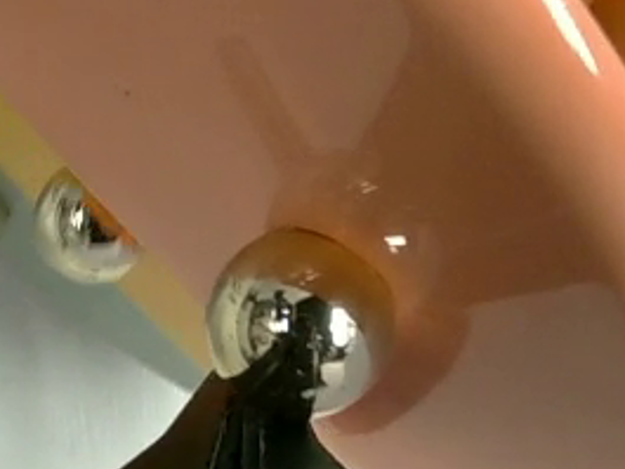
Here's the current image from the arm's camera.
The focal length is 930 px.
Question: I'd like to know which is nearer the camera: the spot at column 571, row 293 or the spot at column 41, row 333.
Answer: The spot at column 571, row 293 is closest.

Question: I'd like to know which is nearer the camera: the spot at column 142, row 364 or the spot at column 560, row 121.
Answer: The spot at column 560, row 121 is closest.

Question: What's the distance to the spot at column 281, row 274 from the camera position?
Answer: 4.6 inches.

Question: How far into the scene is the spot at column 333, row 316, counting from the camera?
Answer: It's about 4.5 inches away.

